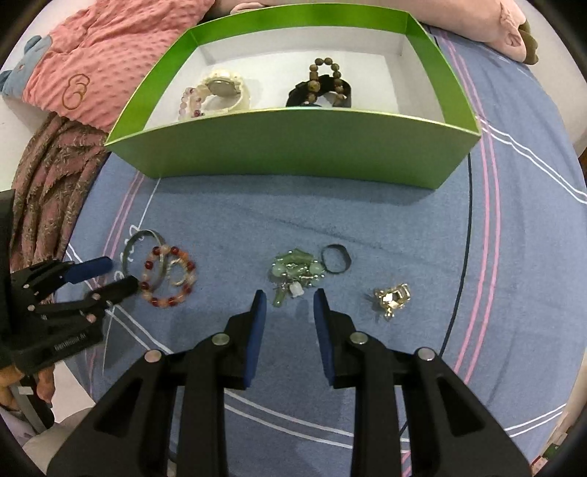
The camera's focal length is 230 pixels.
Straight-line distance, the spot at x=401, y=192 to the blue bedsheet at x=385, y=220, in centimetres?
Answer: 2.8 centimetres
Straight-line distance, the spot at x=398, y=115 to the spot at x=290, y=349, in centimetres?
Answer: 15.6 centimetres
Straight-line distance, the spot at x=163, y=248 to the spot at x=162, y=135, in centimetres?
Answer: 9.7 centimetres
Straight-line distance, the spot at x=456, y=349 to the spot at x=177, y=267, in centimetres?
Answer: 23.3 centimetres
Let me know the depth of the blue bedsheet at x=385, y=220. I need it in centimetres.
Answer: 15.3 centimetres
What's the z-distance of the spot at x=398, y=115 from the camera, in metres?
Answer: 0.090 metres
